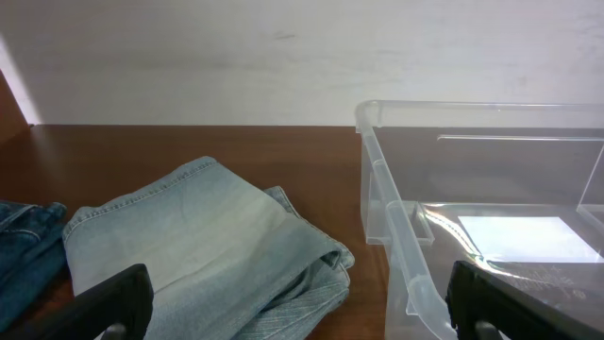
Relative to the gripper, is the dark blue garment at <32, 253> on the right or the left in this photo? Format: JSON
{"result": "left"}

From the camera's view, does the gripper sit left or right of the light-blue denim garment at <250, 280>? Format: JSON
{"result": "right"}

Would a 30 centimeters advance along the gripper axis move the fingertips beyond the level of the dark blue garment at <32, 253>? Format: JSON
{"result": true}

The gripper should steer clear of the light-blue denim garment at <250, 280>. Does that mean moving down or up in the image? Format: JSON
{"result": "up"}

